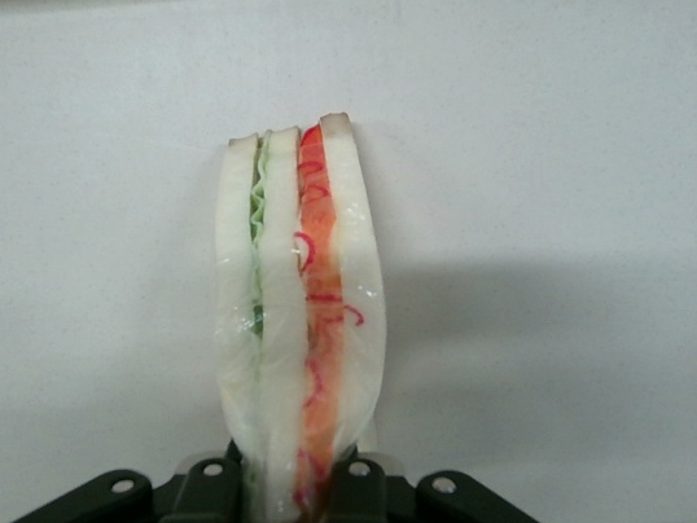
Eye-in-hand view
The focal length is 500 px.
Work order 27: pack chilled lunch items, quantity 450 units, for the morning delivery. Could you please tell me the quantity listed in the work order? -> 450 units
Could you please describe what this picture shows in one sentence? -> A wrapped sandwich with white bread and layers of green and orange-red filling is held upright by a black gripper over a plain white surface.
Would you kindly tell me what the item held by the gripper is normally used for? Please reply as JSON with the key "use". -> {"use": "eating, as a snack or light meal"}
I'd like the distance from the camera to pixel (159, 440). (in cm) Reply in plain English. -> It's roughly 21.5 cm from the lens.
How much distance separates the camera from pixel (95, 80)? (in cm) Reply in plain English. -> Close to 19.4 cm.
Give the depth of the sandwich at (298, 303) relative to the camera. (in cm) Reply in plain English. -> Close to 14.4 cm.
